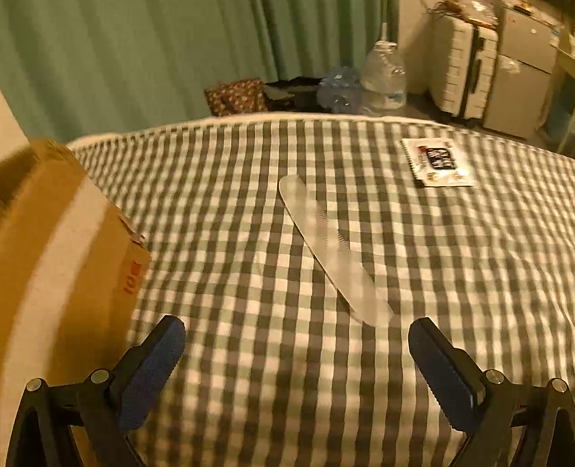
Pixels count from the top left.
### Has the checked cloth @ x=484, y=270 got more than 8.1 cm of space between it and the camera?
yes

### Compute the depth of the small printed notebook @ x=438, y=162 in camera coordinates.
approx. 21.7 cm

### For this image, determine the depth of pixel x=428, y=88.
approx. 131.3 cm

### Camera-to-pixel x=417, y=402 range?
approx. 12.6 cm

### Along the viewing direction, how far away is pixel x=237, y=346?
approx. 16.3 cm

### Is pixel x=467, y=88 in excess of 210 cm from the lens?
no

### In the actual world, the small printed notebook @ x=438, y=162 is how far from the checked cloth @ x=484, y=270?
approx. 10.9 cm

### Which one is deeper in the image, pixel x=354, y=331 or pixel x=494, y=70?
pixel x=494, y=70

